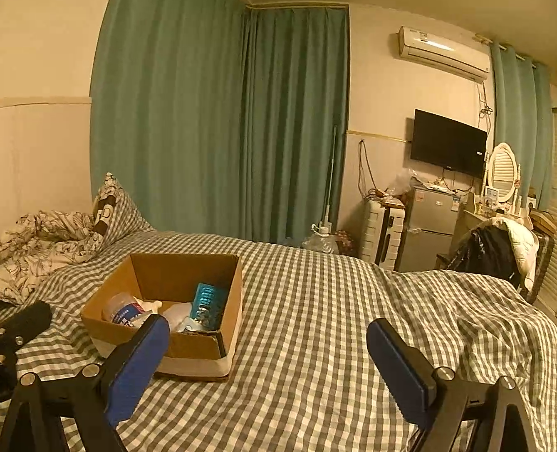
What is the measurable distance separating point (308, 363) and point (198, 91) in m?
1.623

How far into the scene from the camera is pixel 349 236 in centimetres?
209.1

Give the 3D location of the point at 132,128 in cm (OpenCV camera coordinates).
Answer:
(-65.8, -46.2, 98.1)

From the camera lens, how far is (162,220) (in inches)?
52.16

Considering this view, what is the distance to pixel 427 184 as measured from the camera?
1.718 m

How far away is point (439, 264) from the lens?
1.363 m

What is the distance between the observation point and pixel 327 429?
23.2 centimetres

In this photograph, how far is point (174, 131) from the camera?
50.80 inches

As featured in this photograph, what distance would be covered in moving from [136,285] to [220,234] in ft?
5.407

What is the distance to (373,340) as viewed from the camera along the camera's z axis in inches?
3.77

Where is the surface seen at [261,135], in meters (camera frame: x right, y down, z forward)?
(-0.145, -0.828, 2.230)

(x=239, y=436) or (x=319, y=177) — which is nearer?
(x=239, y=436)

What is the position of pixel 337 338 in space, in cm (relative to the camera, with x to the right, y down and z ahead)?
(10.0, 18.5, 38.9)

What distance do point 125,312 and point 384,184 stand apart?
6.880ft

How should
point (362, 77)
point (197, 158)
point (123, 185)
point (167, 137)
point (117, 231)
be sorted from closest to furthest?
point (117, 231) → point (123, 185) → point (167, 137) → point (197, 158) → point (362, 77)

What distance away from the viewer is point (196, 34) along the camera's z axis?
1249mm

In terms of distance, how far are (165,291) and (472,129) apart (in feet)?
7.940

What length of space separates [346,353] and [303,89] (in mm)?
2179

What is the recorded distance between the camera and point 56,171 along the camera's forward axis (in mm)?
597

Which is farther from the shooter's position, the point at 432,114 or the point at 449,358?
the point at 432,114

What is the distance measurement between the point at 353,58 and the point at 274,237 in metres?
1.842

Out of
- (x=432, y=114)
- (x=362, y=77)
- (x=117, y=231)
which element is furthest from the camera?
(x=362, y=77)

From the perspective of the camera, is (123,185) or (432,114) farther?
(432,114)
